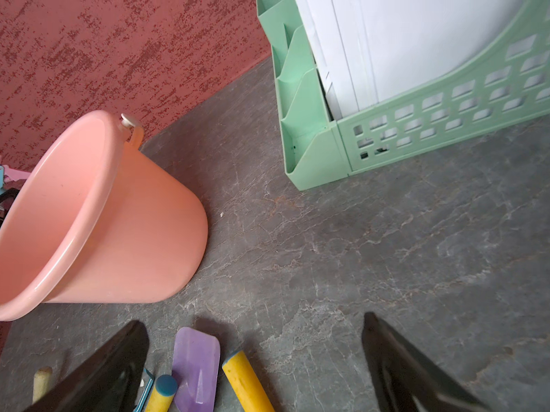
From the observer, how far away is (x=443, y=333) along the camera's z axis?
0.669ft

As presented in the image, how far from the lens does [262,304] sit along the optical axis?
0.902ft

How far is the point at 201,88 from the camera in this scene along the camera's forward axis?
50.0cm

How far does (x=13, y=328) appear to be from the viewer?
0.508 meters

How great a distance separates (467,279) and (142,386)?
1.282ft

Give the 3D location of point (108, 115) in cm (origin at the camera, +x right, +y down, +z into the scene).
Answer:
(-17.3, -8.7, 22.1)

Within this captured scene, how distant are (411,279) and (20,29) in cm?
65.6

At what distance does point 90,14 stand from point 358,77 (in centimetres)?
44.6

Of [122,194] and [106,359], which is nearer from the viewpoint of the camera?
[106,359]

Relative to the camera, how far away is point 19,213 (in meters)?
0.264

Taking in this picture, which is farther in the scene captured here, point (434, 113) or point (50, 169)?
point (50, 169)

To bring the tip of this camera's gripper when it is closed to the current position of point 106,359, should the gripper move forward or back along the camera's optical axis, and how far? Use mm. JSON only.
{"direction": "back", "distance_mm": 28}

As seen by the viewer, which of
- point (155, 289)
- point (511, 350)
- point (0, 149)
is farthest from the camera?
point (0, 149)

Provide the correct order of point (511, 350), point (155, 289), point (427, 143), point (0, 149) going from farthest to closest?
point (0, 149) → point (155, 289) → point (427, 143) → point (511, 350)

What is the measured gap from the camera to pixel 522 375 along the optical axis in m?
0.181

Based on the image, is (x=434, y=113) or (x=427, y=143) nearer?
(x=434, y=113)

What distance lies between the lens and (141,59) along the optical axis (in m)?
0.424

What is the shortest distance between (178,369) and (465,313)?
0.295m

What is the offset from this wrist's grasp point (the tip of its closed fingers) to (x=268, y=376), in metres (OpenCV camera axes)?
(0.002, 0.117, 0.149)

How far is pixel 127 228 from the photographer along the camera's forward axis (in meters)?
0.210

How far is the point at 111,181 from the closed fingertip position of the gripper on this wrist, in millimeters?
171

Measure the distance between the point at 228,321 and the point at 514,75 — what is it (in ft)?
1.120

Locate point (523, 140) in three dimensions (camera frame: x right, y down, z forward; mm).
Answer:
(220, -55, 230)

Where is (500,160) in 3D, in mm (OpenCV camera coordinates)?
(203, -38, 232)

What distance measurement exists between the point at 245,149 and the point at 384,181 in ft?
0.702

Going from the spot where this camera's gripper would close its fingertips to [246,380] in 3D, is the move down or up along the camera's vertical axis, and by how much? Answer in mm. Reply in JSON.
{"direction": "down", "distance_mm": 110}

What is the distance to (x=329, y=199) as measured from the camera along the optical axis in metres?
0.288
